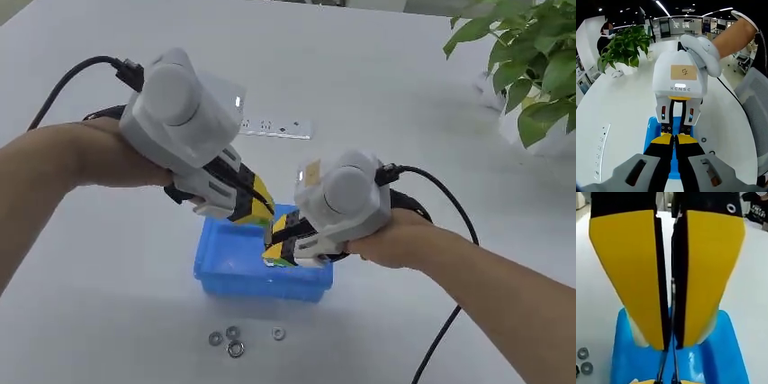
1. Would the container @ 731,374 be more than 10 inches from the camera in this shot? Write 1 for yes and 0 for no.
0
2. Tell me how far into the scene the surface at 594,216 sits, measured from the camera. [inches] A rough figure will do. Leave out the unit.
2
3. Checking: how far is the surface at 741,288 from my camera right now? [inches] A rough figure will do. Leave out the unit.
12
4. How far from the camera would you say the surface at 648,317 is? [inches] A rough figure will do. Leave out the unit.
2
5. The surface at 636,290 or the surface at 719,360: which one is farther away from the camera?
surface at 719,360
